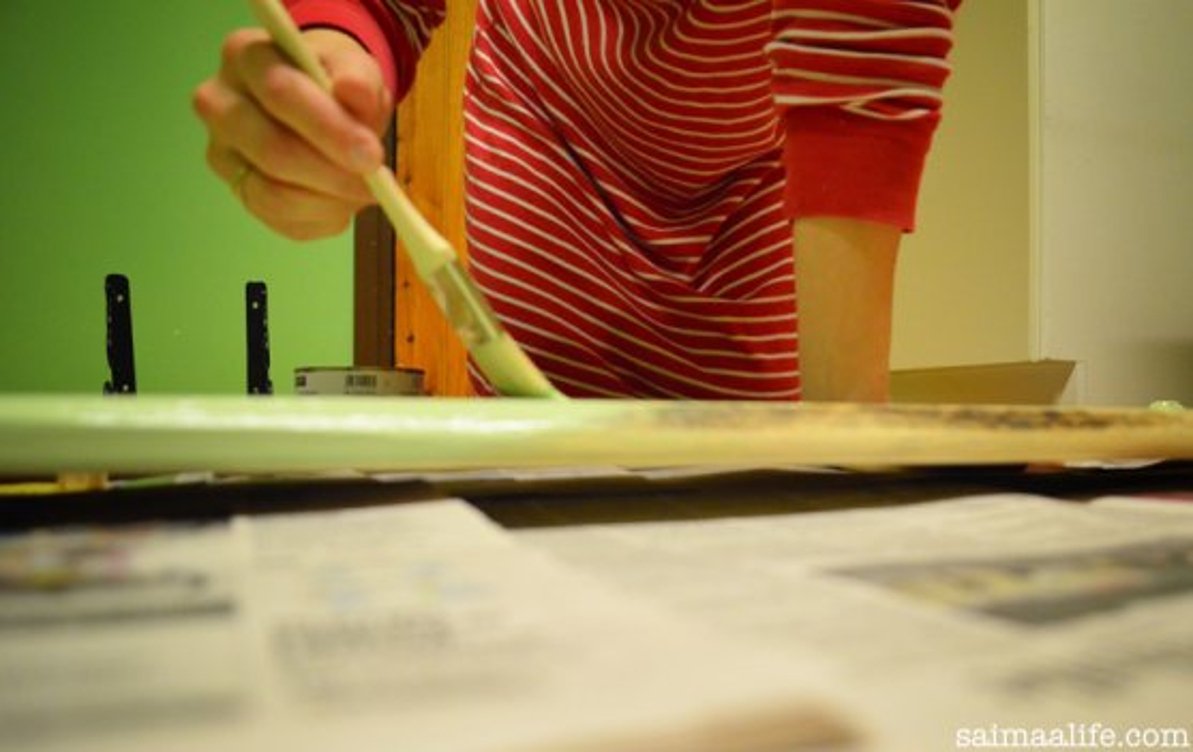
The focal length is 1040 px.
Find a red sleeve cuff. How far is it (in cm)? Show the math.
Position in the image: (855, 166)
Edges: (784, 159), (922, 170)
Size in the image = √((922 − 784)² + (170 − 159)²) = 138 px
Physical size ≈ 9.0 cm
Distance from the camera = focal length × physical size ÷ size in the image = 1040 × 9.0 ÷ 138 = 67.8 cm
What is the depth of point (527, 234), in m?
0.91
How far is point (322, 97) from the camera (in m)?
0.59
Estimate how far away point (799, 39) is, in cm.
67.2
